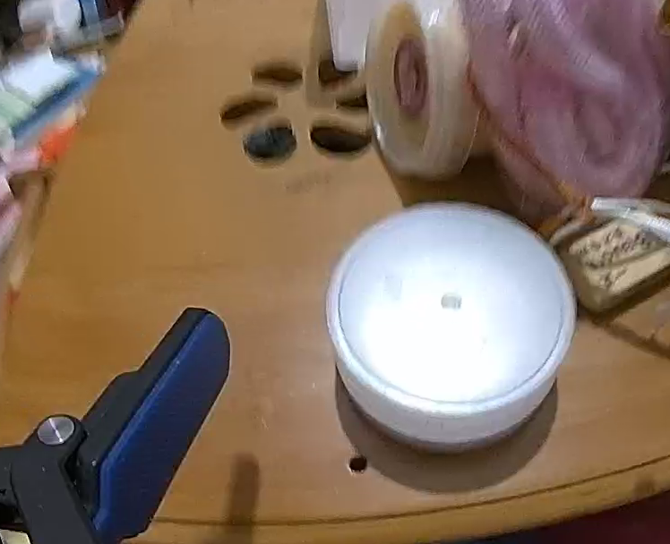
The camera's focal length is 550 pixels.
Say the depth of the round white tub at (450, 320).
A. 0.129 metres
B. 0.072 metres
C. 0.040 metres
D. 0.023 metres
A.
How long would a straight line from the spot at pixel (193, 139) to the round white tub at (450, 320) be?
A. 0.329 metres
B. 0.220 metres
C. 0.148 metres
C.
What is the distance between the camera and the spot at pixel (426, 288)?
A. 0.078 metres
B. 0.135 metres
C. 0.408 metres
D. 0.235 metres
B.
